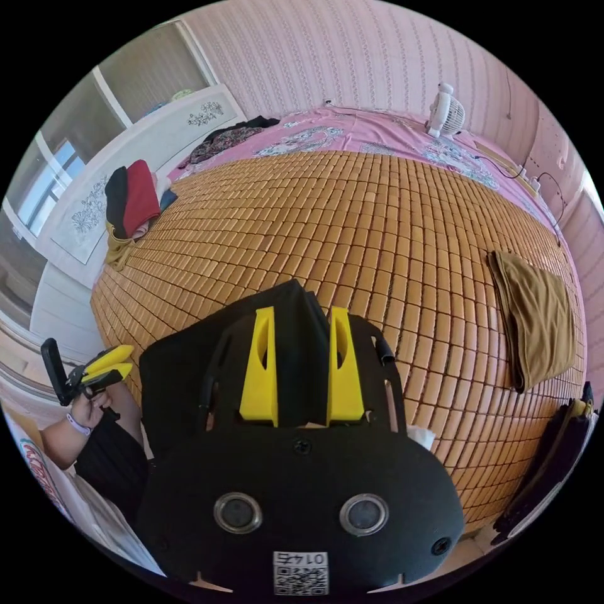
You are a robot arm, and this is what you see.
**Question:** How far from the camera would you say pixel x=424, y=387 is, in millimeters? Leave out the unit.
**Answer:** 179

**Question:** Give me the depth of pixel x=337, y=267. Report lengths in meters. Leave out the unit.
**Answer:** 0.273

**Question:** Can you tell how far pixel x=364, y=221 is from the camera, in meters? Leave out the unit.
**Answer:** 0.296

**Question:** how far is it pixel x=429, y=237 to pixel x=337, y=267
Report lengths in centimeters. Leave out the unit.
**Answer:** 18.8

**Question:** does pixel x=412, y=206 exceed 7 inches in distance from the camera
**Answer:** yes

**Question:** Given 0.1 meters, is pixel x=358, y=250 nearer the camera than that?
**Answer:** no

